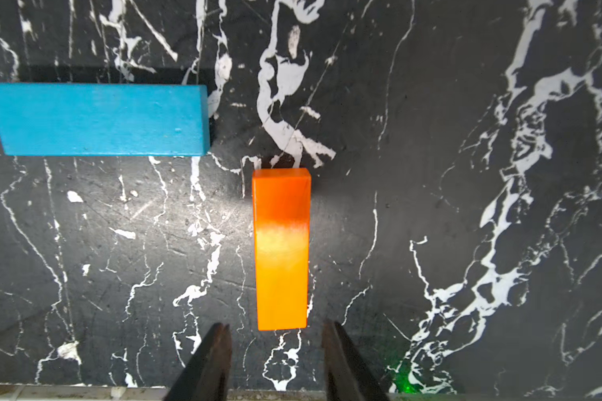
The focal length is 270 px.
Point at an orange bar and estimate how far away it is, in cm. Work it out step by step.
Position in the image: (280, 186)
Edge pixels: (255, 250), (308, 248)
Apparent size = √((308 - 255)² + (250 - 248)²) = 53 px
Actual size ≈ 2.6 cm
Depth = focal length · actual size / apparent size = 270 · 2.6 / 53 = 13.2 cm
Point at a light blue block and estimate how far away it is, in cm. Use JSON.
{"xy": [51, 118], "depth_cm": 11.5}
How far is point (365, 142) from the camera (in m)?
0.139
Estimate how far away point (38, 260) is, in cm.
15.1
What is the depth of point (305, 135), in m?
0.136
